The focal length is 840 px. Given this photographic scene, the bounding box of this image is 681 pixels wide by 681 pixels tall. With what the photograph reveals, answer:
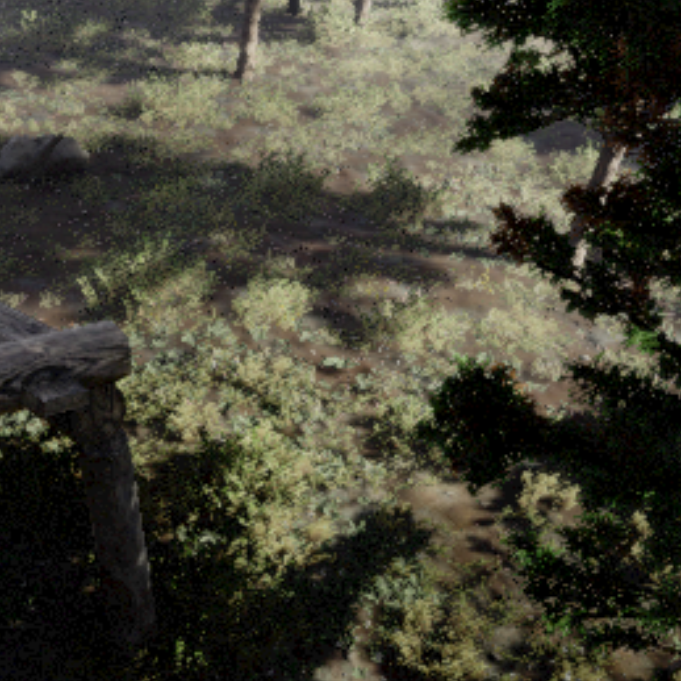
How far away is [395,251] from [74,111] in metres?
8.50

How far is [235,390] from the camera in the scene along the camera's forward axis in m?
11.4

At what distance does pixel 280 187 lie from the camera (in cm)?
1692

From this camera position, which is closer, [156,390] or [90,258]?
[156,390]

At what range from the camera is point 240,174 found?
57.6 ft

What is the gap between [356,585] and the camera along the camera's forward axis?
28.6ft

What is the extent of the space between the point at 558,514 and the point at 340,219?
806 centimetres

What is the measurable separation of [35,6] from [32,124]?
863 cm

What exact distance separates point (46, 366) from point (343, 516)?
194 inches

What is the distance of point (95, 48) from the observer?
22586 mm

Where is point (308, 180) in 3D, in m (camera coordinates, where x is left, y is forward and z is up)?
(0.74, 17.62, 2.97)

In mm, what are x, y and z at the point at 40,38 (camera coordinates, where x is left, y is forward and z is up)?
(7677, 22361, 7399)

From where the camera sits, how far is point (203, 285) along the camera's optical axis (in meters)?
13.8

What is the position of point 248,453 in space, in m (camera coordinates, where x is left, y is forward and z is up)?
(1.10, 9.82, -1.36)

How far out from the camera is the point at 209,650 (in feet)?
25.2

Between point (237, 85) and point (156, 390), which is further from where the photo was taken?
point (237, 85)

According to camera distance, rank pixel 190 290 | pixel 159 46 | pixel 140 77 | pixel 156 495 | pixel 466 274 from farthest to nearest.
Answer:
pixel 159 46 > pixel 140 77 > pixel 466 274 > pixel 190 290 > pixel 156 495

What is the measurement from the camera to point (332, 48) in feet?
81.8

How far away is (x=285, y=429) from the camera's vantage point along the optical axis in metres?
10.9

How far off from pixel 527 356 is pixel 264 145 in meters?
8.36

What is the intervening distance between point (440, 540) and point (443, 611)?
1217 mm

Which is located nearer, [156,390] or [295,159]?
[156,390]

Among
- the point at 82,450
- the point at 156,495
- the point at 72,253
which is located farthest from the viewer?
the point at 72,253
